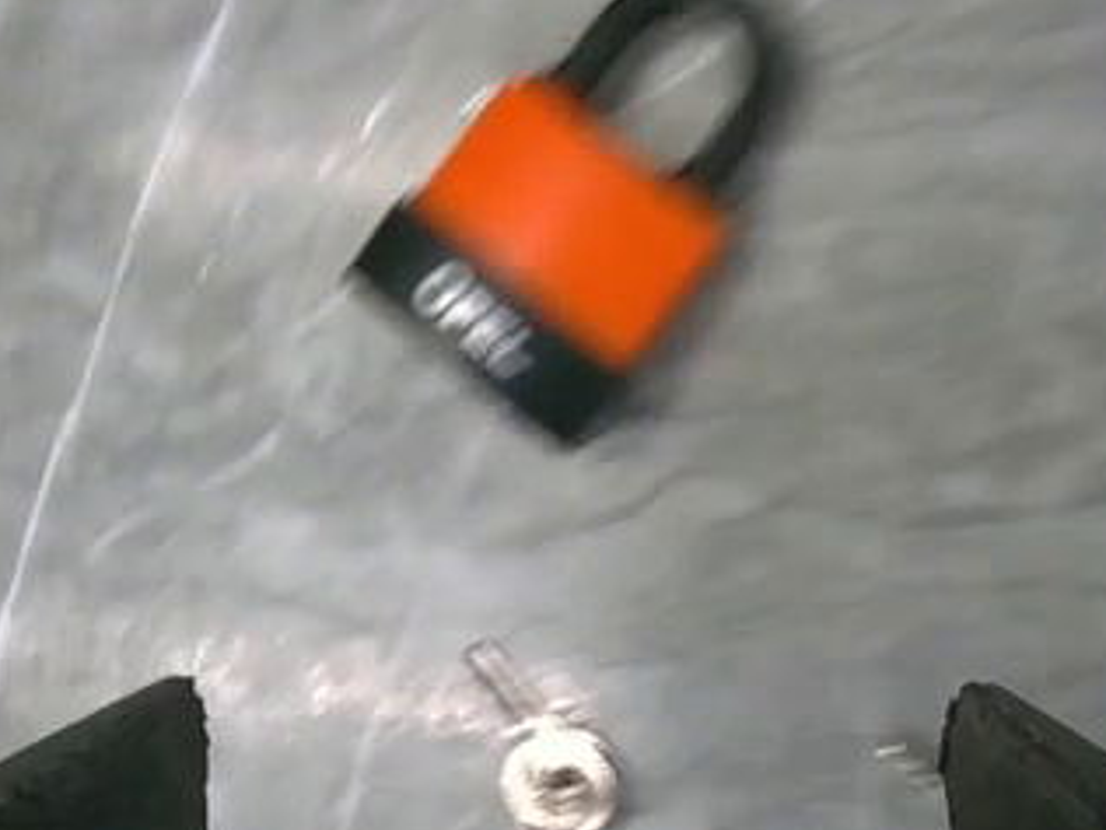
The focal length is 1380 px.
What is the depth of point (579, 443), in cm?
23.2
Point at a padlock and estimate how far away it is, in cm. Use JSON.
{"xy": [547, 257], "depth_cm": 20.7}
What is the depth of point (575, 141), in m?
0.206
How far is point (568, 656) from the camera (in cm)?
23.9
